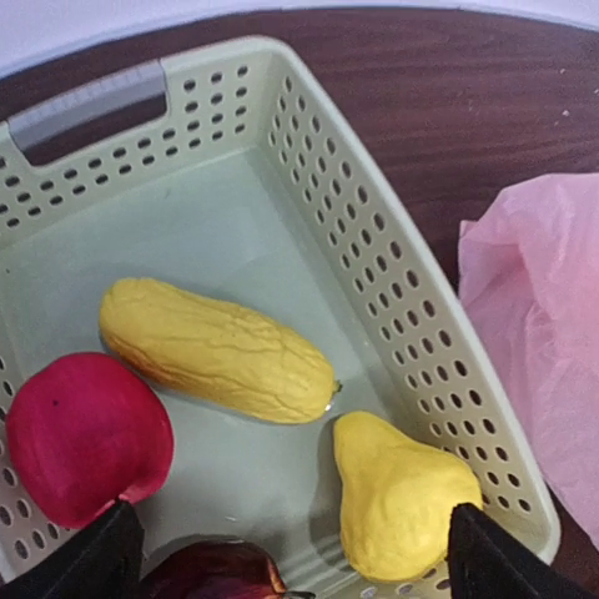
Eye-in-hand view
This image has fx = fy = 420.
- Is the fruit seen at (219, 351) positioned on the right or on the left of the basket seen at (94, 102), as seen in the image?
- Right
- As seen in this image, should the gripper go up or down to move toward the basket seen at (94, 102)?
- Up
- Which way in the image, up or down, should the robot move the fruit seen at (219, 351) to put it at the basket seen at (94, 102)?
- Up
